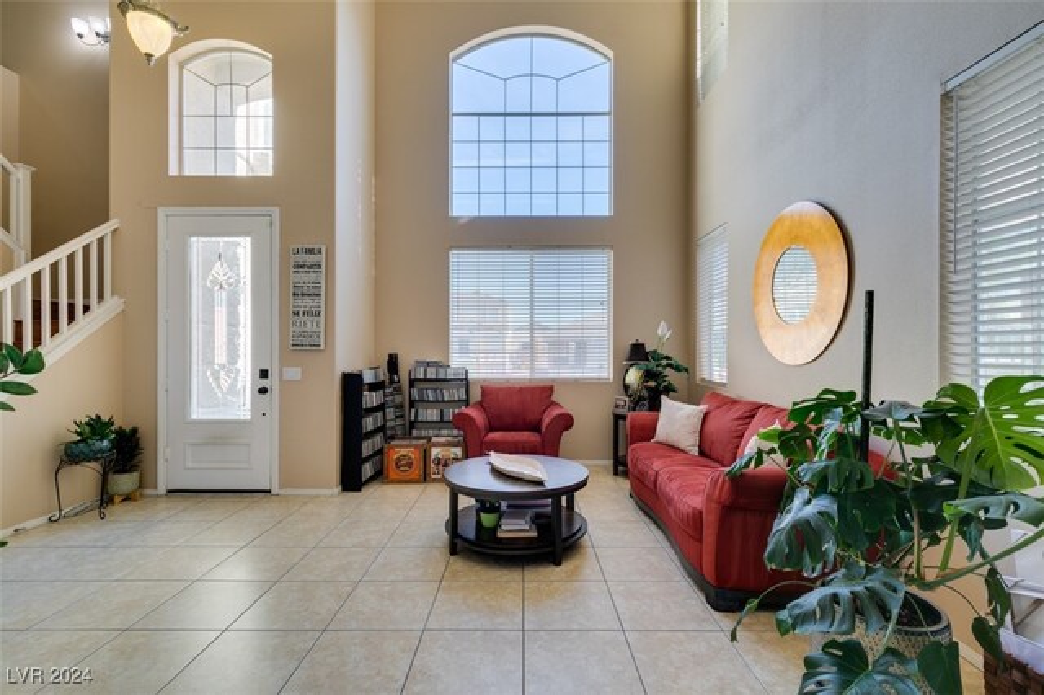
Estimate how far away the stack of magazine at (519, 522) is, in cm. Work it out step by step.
Opposite edges: (496, 530), (537, 530)
Physical span ≈ 25.7 cm
Span in pixels = 537 - 496 = 41 px
Focal length ≈ 460 px
Depth = focal length · physical span / span in pixels = 460 · 25.7 / 41 = 288.3 cm
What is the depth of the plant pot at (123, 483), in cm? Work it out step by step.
Opposite edges: (107, 484), (140, 484)
Physical span ≈ 27.6 cm
Span in pixels = 140 - 107 = 33 px
Depth = focal length · physical span / span in pixels = 460 · 27.6 / 33 = 384.7 cm
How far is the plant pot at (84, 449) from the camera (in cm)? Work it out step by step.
Opposite edges: (62, 452), (112, 450)
Physical span ≈ 37.9 cm
Span in pixels = √((112 - 62)² + (452 - 450)²) = 50 px
Depth = focal length · physical span / span in pixels = 460 · 37.9 / 50 = 348.7 cm
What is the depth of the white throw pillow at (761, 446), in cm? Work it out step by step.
Opposite edges: (776, 418), (776, 468)
Physical span ≈ 27.5 cm
Span in pixels = 468 - 418 = 50 px
Depth = focal length · physical span / span in pixels = 460 · 27.5 / 50 = 253.0 cm
